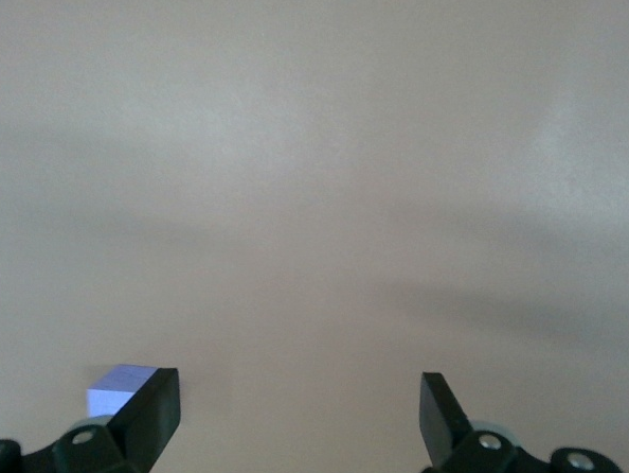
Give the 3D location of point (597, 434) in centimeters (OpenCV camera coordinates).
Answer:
(32.7, 22.8, 45.9)

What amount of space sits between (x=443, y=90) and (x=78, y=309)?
505 millimetres

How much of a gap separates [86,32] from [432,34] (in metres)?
0.382

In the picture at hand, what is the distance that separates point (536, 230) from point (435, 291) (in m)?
0.126

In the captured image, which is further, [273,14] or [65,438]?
[273,14]

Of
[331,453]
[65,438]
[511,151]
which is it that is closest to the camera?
[65,438]

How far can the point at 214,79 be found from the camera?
455mm

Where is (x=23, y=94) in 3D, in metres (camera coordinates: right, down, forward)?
(-0.340, -0.166, 0.487)

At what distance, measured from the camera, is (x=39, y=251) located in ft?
1.693

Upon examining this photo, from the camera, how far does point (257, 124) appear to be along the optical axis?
45.7 cm

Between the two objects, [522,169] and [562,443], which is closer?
[522,169]

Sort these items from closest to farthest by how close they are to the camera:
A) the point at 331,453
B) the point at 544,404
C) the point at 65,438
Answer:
the point at 65,438 < the point at 544,404 < the point at 331,453

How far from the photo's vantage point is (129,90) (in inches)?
18.49

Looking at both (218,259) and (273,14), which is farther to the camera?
(218,259)

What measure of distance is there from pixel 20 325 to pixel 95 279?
12.7 centimetres

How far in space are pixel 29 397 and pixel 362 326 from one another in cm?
45.4

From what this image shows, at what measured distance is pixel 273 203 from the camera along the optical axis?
1.537 feet

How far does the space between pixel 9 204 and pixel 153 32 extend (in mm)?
276

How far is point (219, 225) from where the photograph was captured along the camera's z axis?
48.1 cm

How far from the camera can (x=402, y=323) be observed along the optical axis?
18.49 inches

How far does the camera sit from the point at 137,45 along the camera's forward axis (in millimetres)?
461

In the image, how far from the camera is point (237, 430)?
0.519 metres

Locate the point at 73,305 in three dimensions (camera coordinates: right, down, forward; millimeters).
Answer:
(-303, 87, 521)
